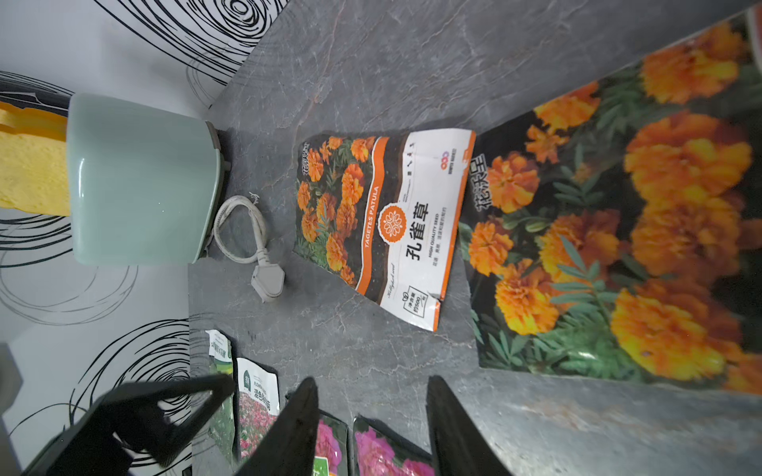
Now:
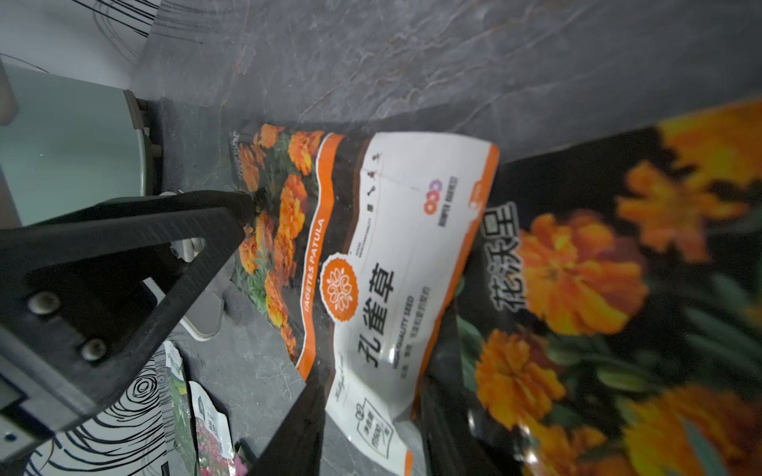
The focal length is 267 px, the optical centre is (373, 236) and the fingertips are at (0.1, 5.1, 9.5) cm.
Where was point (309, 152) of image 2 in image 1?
[367, 148]
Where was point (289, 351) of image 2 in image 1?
[349, 283]
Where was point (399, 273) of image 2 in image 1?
[430, 203]
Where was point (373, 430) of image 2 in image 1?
[414, 302]
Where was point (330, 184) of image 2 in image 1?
[382, 165]
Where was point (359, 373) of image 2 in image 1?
[406, 271]
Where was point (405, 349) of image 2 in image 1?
[435, 245]
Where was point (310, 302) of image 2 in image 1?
[369, 239]
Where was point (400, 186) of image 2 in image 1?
[427, 158]
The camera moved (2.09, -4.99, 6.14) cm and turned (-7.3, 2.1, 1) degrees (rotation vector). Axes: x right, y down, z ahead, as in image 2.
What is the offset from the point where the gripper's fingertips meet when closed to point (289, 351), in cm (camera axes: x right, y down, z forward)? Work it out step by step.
Match in image 1: (349, 283)
Lens distortion: small
Without the rotation = (349, 283) rotated by (7.3, -2.1, -1) degrees = (340, 249)
Parallax in y = 249 - 351 = -102 px
Pixels from centre = 249 - 236 = 13 px
Depth = (focal length × move down - pixels from centre × move ahead) / parallax = (267 × (-4.99) - 13 × 6.14) / (-102) = (-1332.33 - 79.82) / (-102) = -1412.15 / (-102) = 13.8 cm
Right of the camera ≈ -4.3 cm
Down from the camera ≈ 5.5 cm
From the fingertips = (right, down, depth) - fingertips = (-4.3, 5.5, 13.8) - (0.1, 5.1, 9.5) = (-4.4, 0.4, 4.3) cm
Is that point where the fingertips would close? no
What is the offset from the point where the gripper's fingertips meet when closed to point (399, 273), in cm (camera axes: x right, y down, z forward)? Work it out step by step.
Match in image 1: (430, 203)
Lens distortion: small
Without the rotation = (430, 203) rotated by (7.3, -2.1, -1) degrees = (420, 167)
Parallax in y = 167 - 273 = -106 px
Pixels from centre = 167 - 236 = -69 px
Depth = (focal length × move down - pixels from centre × move ahead) / parallax = (267 × (-4.99) - (-69) × 6.14) / (-106) = (-1332.33 - (-423.66)) / (-106) = -908.67 / (-106) = 8.6 cm
Right of the camera = (x - centre x) × depth / focal length = (399 - 373) × 8.6 / 267 = 0.8 cm
Down from the camera = (y - centre y) × depth / focal length = (273 - 236) × 8.6 / 267 = 1.2 cm
From the fingertips = (right, down, depth) - fingertips = (0.8, 1.2, 8.6) - (0.1, 5.1, 9.5) = (0.7, -3.9, -0.9) cm
Is that point where the fingertips would close? no
